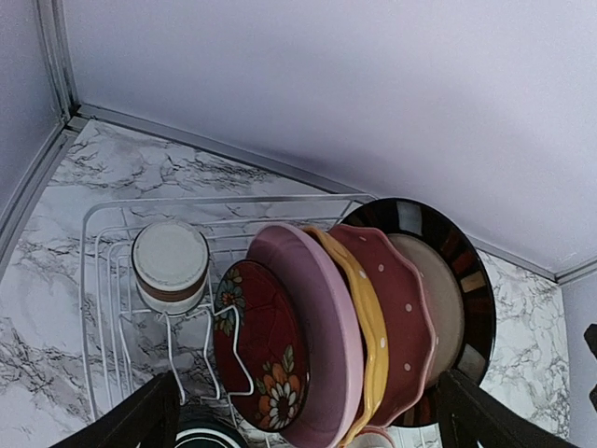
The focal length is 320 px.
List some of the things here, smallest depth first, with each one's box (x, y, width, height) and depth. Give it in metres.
yellow wavy plate: [304, 227, 85, 220]; 0.193 m
pink plate: [247, 224, 117, 224]; 0.198 m
pink plate: [329, 225, 107, 202]; 0.239 m
dark red floral plate: [214, 260, 95, 172]; 0.255 m
black rimmed plate: [342, 198, 154, 229]; 0.269 m
white dish rack: [79, 194, 296, 253]; 0.291 m

